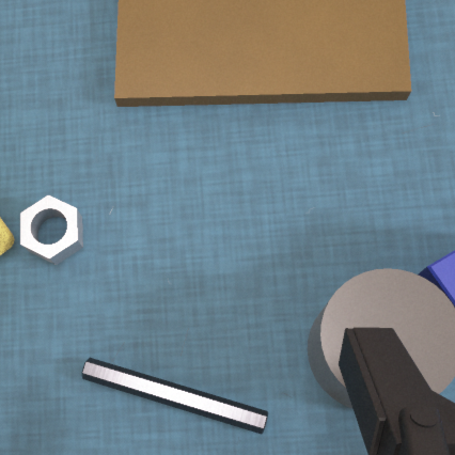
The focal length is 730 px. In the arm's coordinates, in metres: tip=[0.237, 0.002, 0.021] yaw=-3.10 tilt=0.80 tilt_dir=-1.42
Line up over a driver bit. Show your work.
Driver bit: at (175, 395)
Where the gripper would land if lowered vertically: (173, 373)
Offset right in the image ≈ 0.001 m
Offset up in the image ≈ -0.008 m
Image right, in the arm's axes = (cos(yaw), sin(yaw)) = (cos(-3.10), sin(-3.10)) = (-0.999, -0.042)
Image up, in the arm's axes = (-sin(yaw), cos(yaw)) = (0.042, -0.999)
Move = offset right · image right + offset up · image up = 0.001 · (-0.999, -0.042) + (-0.008) · (0.042, -0.999) = (-0.001, 0.008) m
New position = tip + move = (0.237, 0.002) + (-0.001, 0.008) = (0.236, 0.010) m
Distance to move = √((-0.001)² + 0.008²) = 0.008 m
Lined up before the move (within 0.02 m)? 0.008 < 0.02, so yes
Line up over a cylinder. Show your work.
Cylinder: at (396, 309)
Where the gripper would land if lowered vertically: (173, 373)
Offset right in the image ≈ 0.064 m
Offset up in the image ≈ 0.014 m
Image right, in the arm's axes = (cos(yaw), sin(yaw)) = (cos(-3.10), sin(-3.10)) = (-0.999, -0.042)
Image up, in the arm's axes = (-sin(yaw), cos(yaw)) = (0.042, -0.999)
Move = offset right · image right + offset up · image up = 0.064 · (-0.999, -0.042) + 0.014 · (0.042, -0.999) = (-0.063, -0.017) m
New position = tip + move = (0.237, 0.002) + (-0.063, -0.017) = (0.174, -0.015) m
Distance to move = √((-0.063)² + (-0.017)²) = 0.065 m
Lined up before the move (within 0.02 m)? 0.065 ≥ 0.02, so no
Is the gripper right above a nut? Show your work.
Nut: at (40, 217)
Where the gripper would land if lowered vertically: (173, 373)
Offset right in the image ≈ -0.046 m
Offset up in the image ≈ 0.052 m
Image right, in the arm's axes = (cos(yaw), sin(yaw)) = (cos(-3.10), sin(-3.10)) = (-0.999, -0.042)
Image up, in the arm's axes = (-sin(yaw), cos(yaw)) = (0.042, -0.999)
Move = offset right · image right + offset up · image up = -0.046 · (-0.999, -0.042) + 0.052 · (0.042, -0.999) = (0.048, -0.050) m
New position = tip + move = (0.237, 0.002) + (0.048, -0.050) = (0.285, -0.048) m
Distance to move = √(0.048² + (-0.050)²) = 0.069 m
Lined up (within 0.02 m)? 0.069 ≥ 0.02, so no
